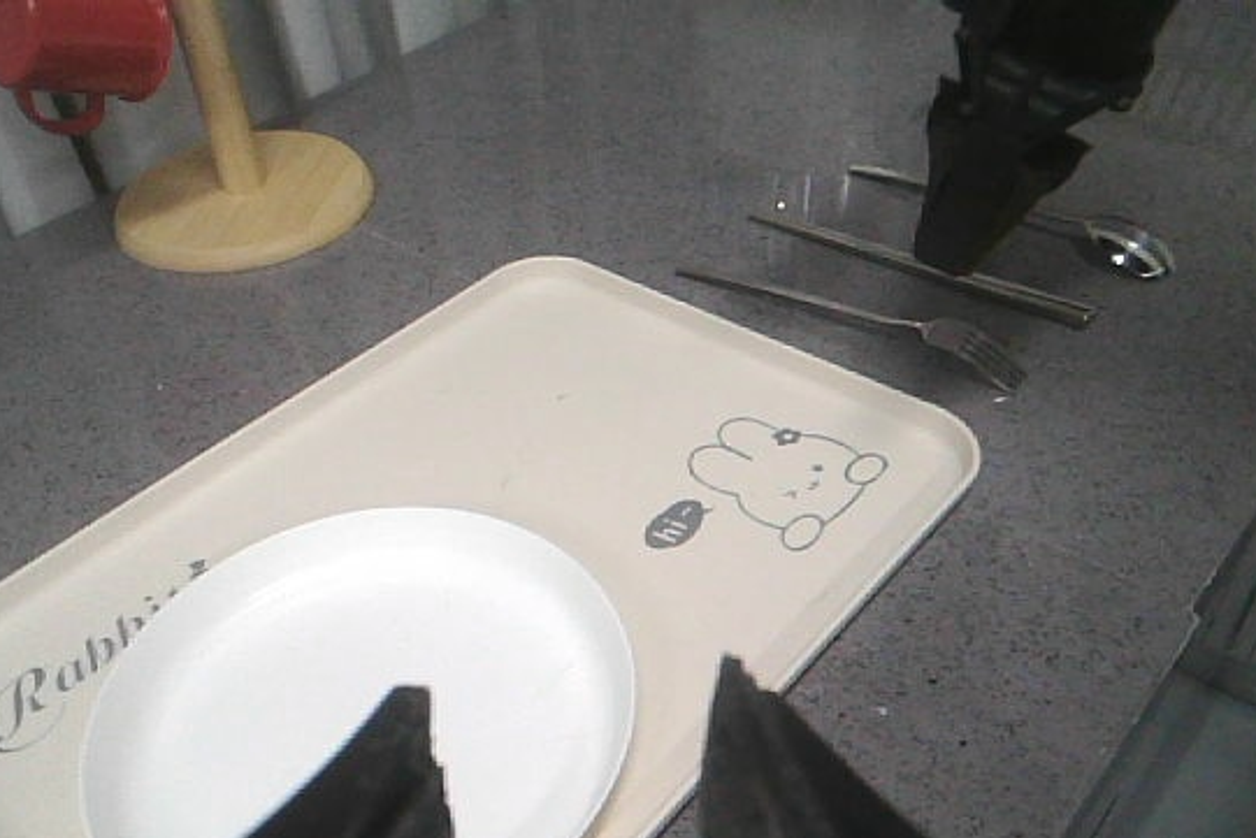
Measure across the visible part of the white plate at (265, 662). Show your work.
Physical span: about 18.1 cm
Edge pixels: (102, 687), (628, 741)
Apparent span = sqrt((628 - 102)^2 + (741 - 687)^2) = 529 px
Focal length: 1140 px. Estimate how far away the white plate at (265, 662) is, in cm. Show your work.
Depth = focal length * physical span / apparent span = 1140 * 18.1 / 529 = 39.0 cm
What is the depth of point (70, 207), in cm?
69.5
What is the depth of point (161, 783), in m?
0.378
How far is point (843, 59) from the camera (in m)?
0.770
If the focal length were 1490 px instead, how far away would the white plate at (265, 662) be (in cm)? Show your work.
Depth = focal length * physical span / apparent span = 1490 * 18.1 / 529 = 51.0 cm
